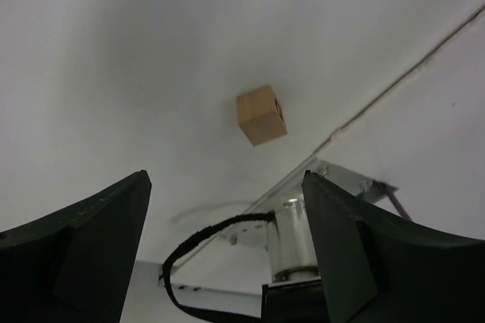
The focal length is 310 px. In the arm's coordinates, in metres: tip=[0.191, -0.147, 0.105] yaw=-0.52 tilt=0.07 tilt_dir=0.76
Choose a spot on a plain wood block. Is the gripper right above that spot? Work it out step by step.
Plain wood block: at (261, 122)
Spot straight below the gripper: (224, 59)
Gap right in the image: about 0.026 m
Gap up in the image: about -0.037 m
Image right, in the arm's axes = (cos(yaw), sin(yaw)) = (cos(-0.52), sin(-0.52)) = (0.868, -0.497)
Image up, in the arm's axes = (-sin(yaw), cos(yaw)) = (0.497, 0.868)
Move = gap right * image right + gap up * image up = 0.026 * (0.868, -0.497) + (-0.037) * (0.497, 0.868) = (0.004, -0.045) m
Goal = tip + move = (0.191, -0.147) + (0.004, -0.045) = (0.195, -0.192) m
Distance to move = sqrt(0.004^2 + (-0.045)^2) = 0.045 m
Lined up (within 0.02 m)? 0.045 >= 0.02, so no
